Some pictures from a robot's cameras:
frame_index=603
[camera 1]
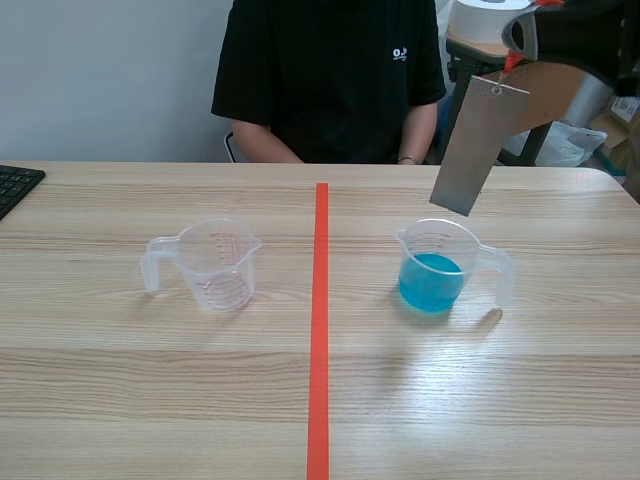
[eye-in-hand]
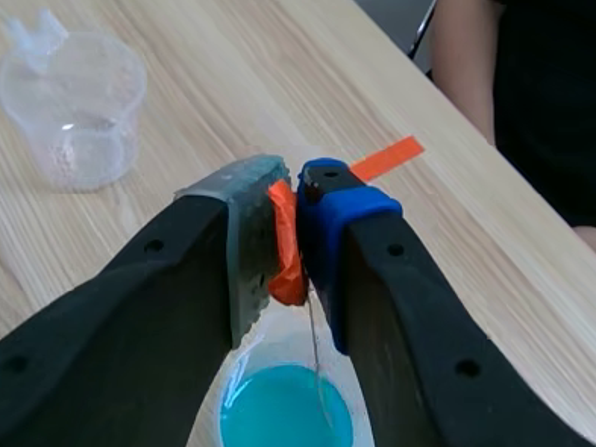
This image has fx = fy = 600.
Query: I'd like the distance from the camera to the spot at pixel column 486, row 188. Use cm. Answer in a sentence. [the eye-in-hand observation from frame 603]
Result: That's 51.6cm.
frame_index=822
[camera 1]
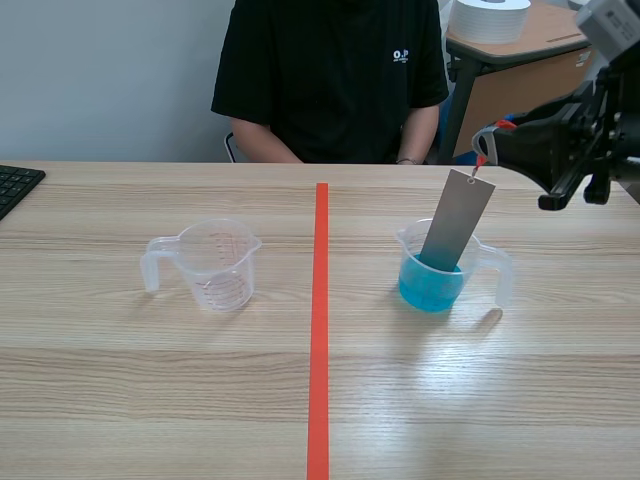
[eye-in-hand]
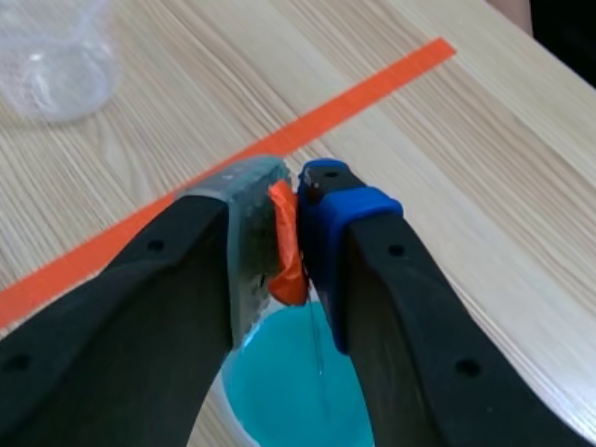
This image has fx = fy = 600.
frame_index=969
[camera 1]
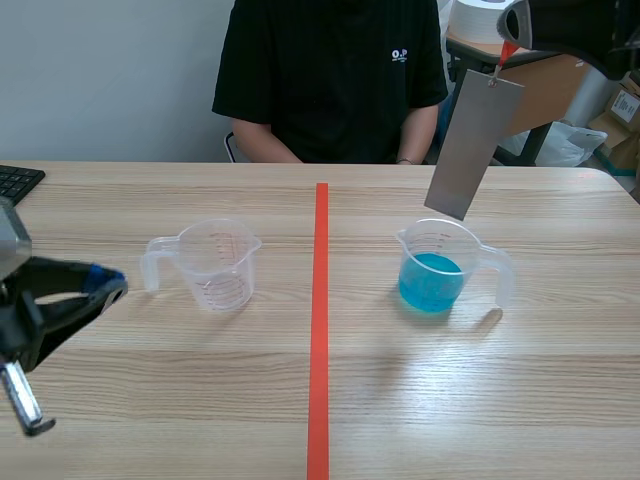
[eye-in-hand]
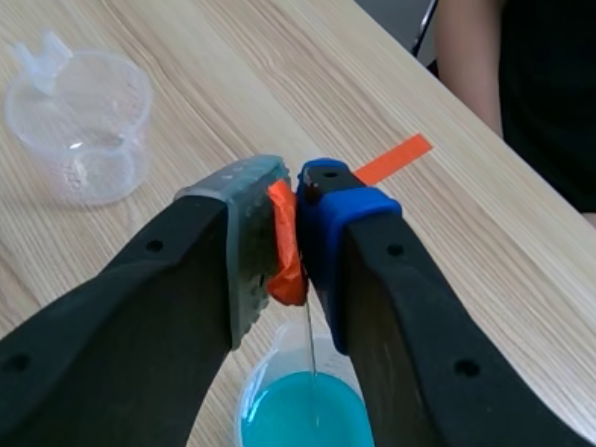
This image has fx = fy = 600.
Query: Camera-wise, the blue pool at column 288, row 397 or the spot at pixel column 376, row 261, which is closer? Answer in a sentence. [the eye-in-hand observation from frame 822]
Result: Pretty sure it's the spot at pixel column 376, row 261.
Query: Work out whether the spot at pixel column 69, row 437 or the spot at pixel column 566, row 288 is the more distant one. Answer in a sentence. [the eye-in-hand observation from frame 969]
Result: The spot at pixel column 566, row 288 is deeper.
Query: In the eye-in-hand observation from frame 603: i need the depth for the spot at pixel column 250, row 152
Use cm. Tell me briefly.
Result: About 49.9cm from the camera.
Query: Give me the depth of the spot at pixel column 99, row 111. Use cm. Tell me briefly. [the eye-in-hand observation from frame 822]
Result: Roughly 40.0cm from the viewpoint.
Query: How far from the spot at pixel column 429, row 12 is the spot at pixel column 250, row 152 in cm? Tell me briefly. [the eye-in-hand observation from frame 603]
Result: roughly 44.8cm
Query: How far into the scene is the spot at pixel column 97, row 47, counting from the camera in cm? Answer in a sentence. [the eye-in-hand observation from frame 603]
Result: The depth is 42.9cm.
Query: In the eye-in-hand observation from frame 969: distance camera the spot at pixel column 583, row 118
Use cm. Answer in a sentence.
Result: Its depth is about 63.8cm.
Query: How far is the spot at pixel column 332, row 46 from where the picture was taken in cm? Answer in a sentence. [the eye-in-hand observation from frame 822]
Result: That's 43.5cm.
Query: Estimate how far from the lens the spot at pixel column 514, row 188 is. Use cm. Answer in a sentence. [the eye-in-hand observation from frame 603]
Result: The depth is 52.0cm.
